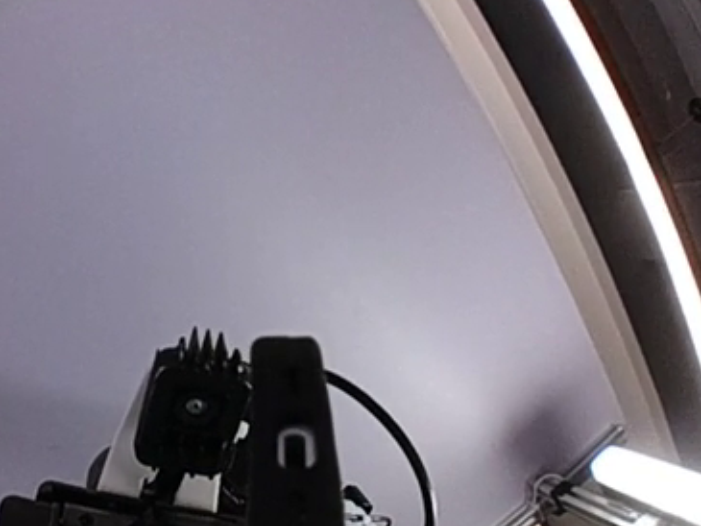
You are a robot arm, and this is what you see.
Q1. Tell me the distance from the viewpoint to the phone located at 296,498.
A. 14 cm
B. 42 cm
C. 8 cm
D. 24 cm
A1. C

Q2. Measured from the camera, is pixel 531,154 farther than pixel 29,104?
A. Yes
B. No
A2. A

Q3. Seen from the camera, which is farther off, pixel 6,348 or pixel 473,29?
A. pixel 6,348
B. pixel 473,29
A3. B

Q4. Guess how far pixel 321,146 is from the lens.
A. 84 cm
B. 135 cm
A4. A

Q5. Which of pixel 573,200 and pixel 296,144 is at the front, depth-wise?
A. pixel 296,144
B. pixel 573,200
A5. A

